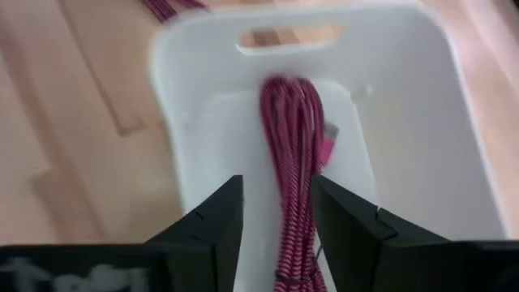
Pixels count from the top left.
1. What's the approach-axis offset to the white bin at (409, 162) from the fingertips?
about 45 mm
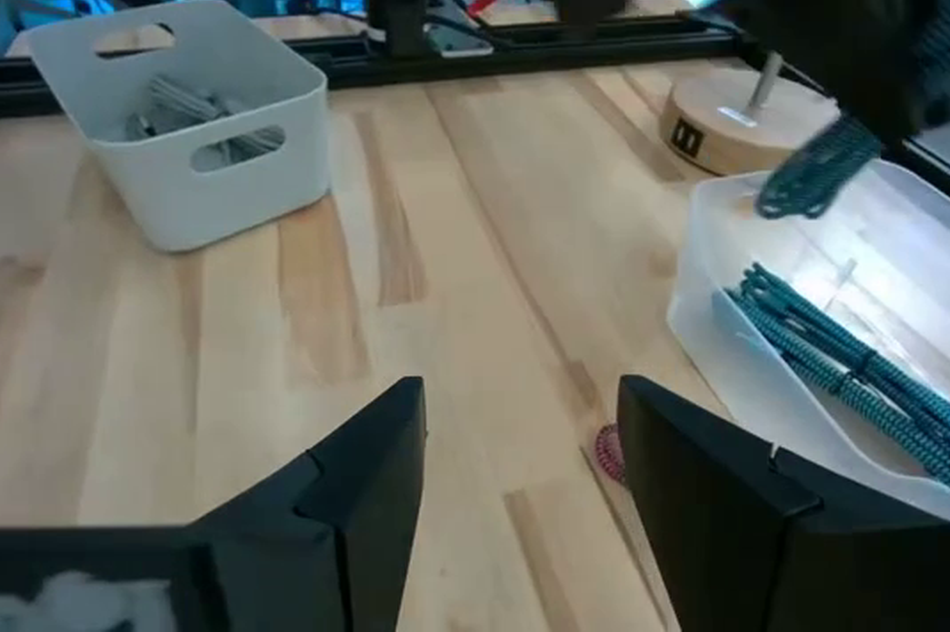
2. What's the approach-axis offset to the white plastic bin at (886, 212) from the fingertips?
about 331 mm
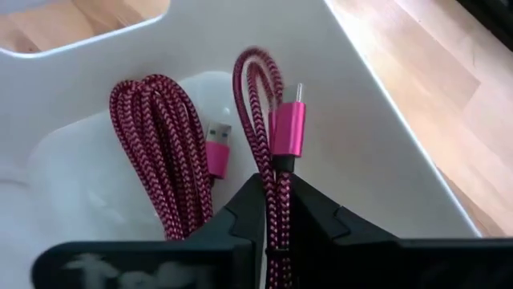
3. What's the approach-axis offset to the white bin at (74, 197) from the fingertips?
about 12 mm
